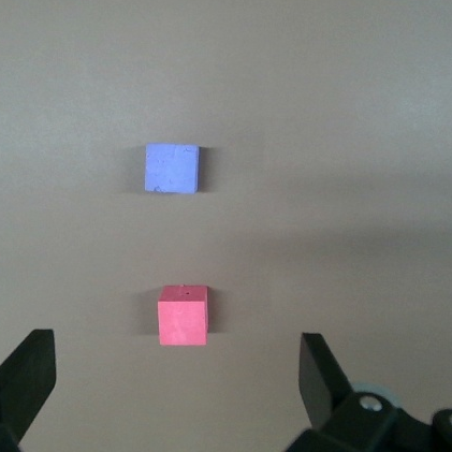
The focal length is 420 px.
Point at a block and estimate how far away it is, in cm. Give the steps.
Pixel: (183, 304)
Opposite edges: (183, 286), (183, 345)
Size in the image = 345 − 286 = 59 px
Real size ≈ 7.6 cm
Distance from the camera = focal length × real size / size in the image = 420 × 7.6 / 59 = 54.1 cm
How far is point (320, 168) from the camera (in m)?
0.55
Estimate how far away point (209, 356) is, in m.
0.59
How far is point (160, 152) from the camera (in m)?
0.50
